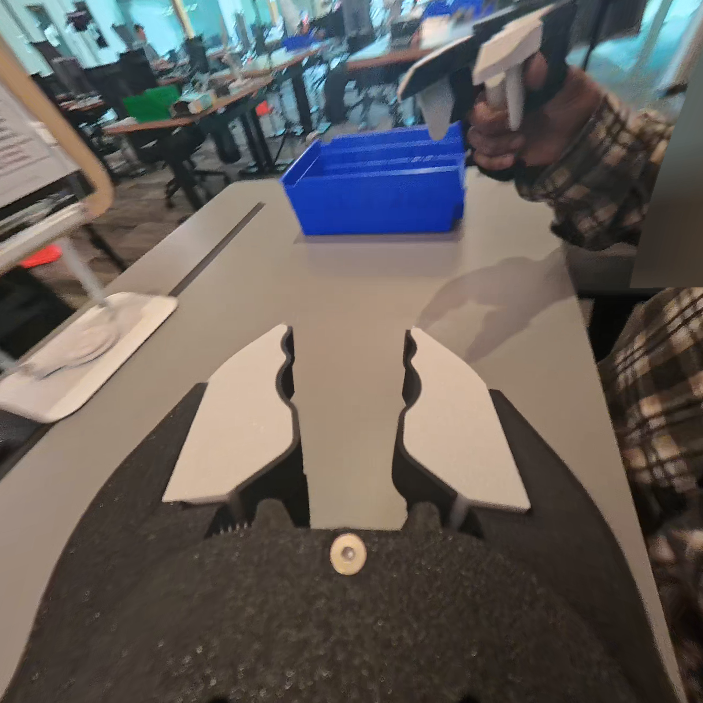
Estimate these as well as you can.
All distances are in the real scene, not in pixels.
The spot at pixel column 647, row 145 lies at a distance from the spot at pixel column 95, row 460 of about 24.4 inches.
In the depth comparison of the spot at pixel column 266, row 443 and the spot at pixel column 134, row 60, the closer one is the spot at pixel column 266, row 443.
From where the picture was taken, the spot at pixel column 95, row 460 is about 12.4 inches away.
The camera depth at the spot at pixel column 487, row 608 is 1.7 inches.
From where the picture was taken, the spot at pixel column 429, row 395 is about 3.5 inches away.
